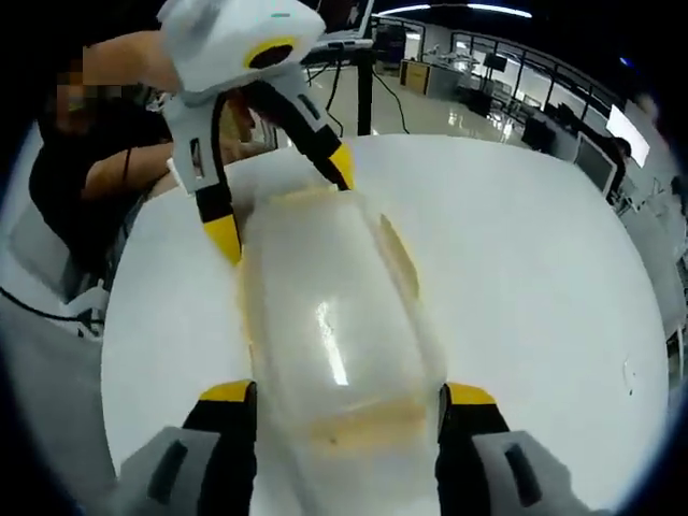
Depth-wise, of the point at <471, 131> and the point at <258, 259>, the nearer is the point at <258, 259>.
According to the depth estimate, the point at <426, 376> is 12 centimetres from the camera.
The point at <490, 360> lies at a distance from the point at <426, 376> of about 5 centimetres.
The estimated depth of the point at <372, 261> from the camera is 17 centimetres.
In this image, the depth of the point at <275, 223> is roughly 19 centimetres.
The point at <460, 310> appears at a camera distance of 15 centimetres.
